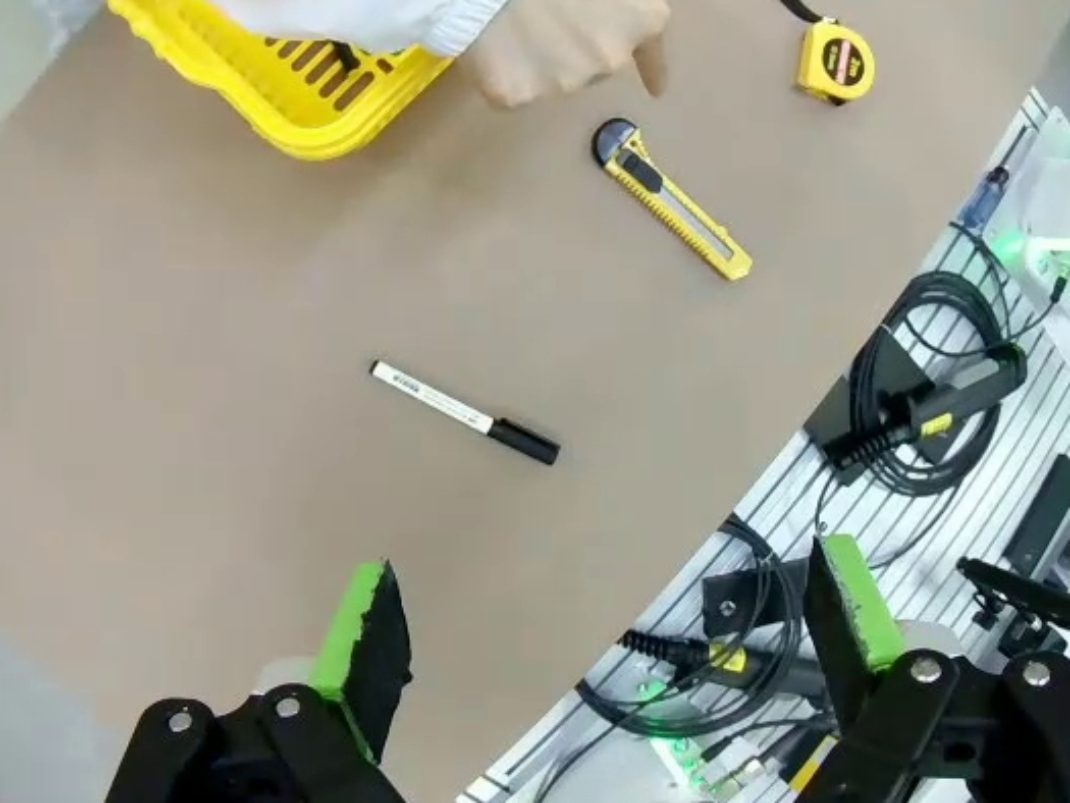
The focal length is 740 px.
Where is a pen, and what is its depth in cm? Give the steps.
Location: (504, 431)
Endpoints: (371, 367), (556, 456)
Span in pixels = √((556 − 371)² + (456 − 367)²) = 205 px
True span ≈ 14.2 cm
Distance from the camera = focal length × true span / span in pixels = 740 × 14.2 / 205 = 51.3 cm
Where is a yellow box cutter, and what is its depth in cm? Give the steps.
Location: (618, 141)
Endpoints: (600, 127), (747, 274)
Span in pixels = √((747 − 600)² + (274 − 127)²) = 208 px
True span ≈ 15.8 cm
Distance from the camera = focal length × true span / span in pixels = 740 × 15.8 / 208 = 56.2 cm
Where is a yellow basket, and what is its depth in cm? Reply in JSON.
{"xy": [300, 94], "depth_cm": 48.7}
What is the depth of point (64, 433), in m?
0.460
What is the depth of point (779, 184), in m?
0.574
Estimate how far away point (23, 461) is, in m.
0.451
